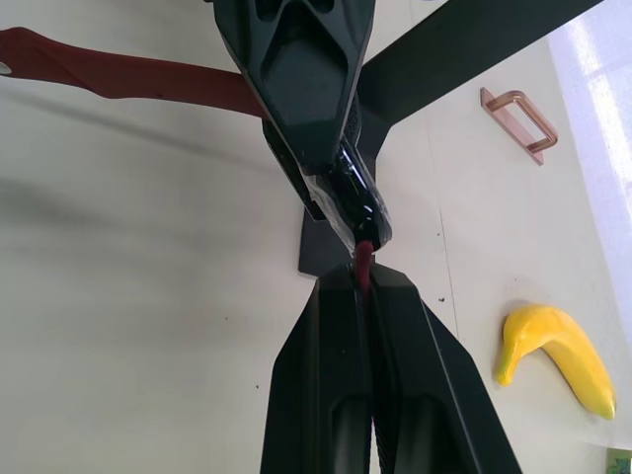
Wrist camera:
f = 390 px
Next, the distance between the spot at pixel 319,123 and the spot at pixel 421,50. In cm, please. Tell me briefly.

15.2 centimeters

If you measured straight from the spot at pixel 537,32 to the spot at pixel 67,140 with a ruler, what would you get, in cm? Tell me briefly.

Looks like 20.1 centimeters.

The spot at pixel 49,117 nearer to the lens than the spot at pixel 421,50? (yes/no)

yes

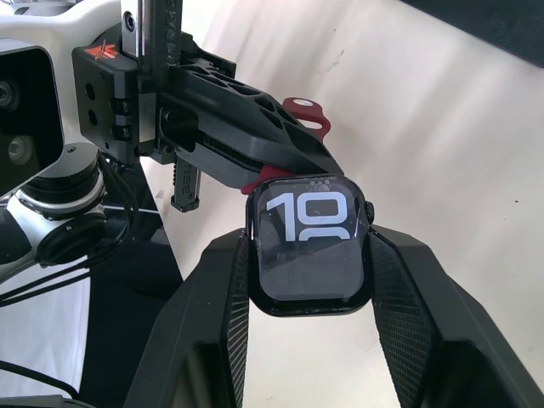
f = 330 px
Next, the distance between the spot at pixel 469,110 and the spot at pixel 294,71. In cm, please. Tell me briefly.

12.3 centimeters

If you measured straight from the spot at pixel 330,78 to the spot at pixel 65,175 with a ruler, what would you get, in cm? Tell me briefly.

Looks like 20.6 centimeters.

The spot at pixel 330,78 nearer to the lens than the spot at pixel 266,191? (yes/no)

no

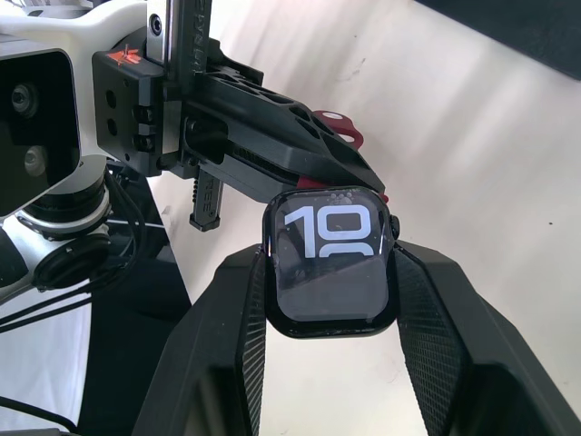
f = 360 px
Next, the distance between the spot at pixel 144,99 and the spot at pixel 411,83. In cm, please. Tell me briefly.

12.3 centimeters

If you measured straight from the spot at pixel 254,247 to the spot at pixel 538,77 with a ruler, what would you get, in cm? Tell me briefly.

Looks like 11.9 centimeters.

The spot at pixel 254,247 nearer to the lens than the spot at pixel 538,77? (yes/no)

yes

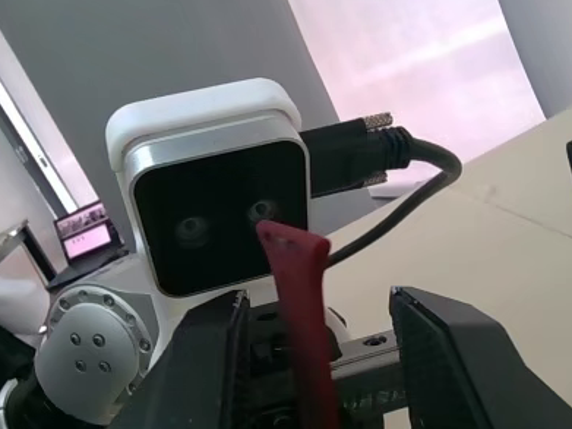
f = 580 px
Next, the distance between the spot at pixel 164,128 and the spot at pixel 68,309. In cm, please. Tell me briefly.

13.5 centimeters

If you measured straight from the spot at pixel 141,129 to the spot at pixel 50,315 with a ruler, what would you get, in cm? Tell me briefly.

Looks like 14.5 centimeters.

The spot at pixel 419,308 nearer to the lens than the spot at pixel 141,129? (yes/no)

yes

